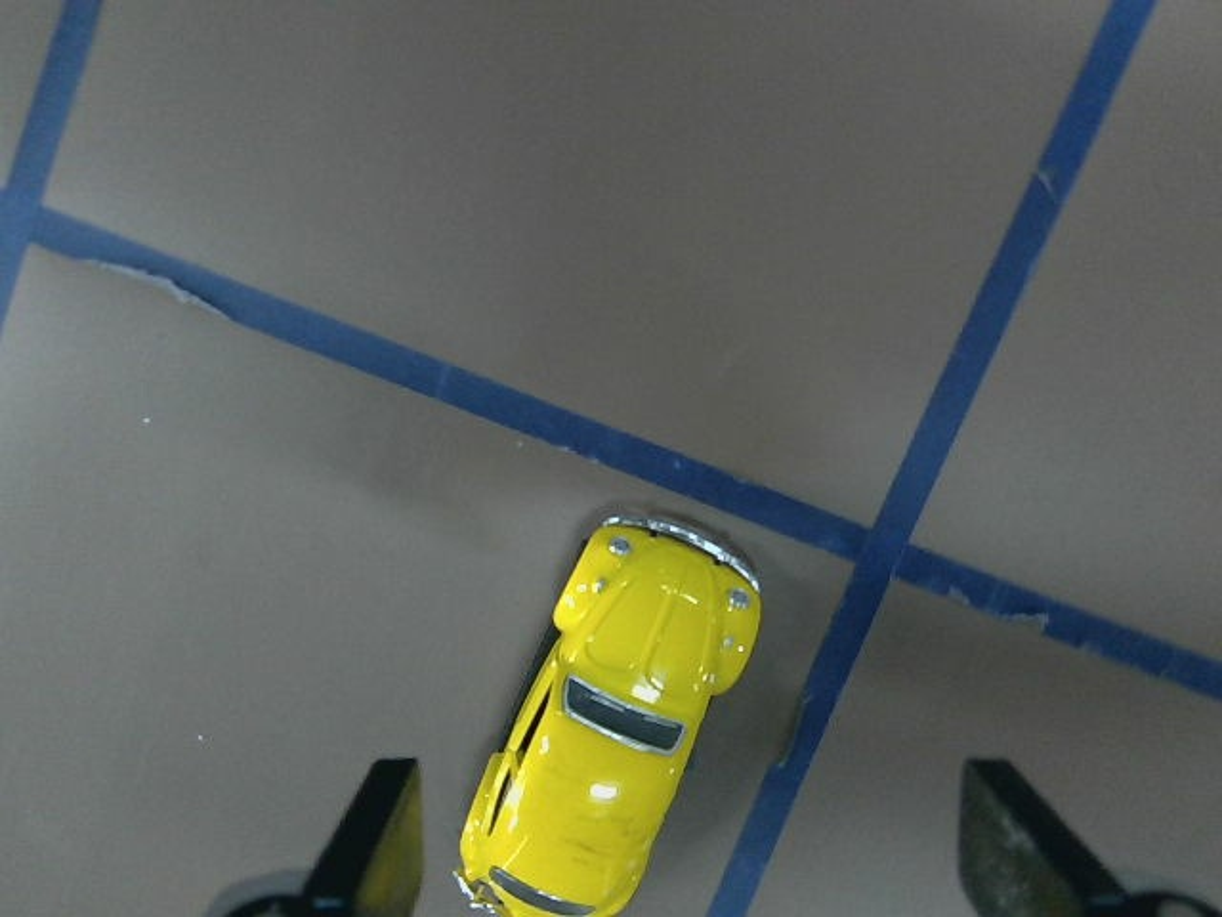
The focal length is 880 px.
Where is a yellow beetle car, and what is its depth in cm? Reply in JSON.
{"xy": [655, 616], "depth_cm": 19.5}
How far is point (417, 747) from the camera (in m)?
0.23
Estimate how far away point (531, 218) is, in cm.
20.6
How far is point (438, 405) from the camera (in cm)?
21.4
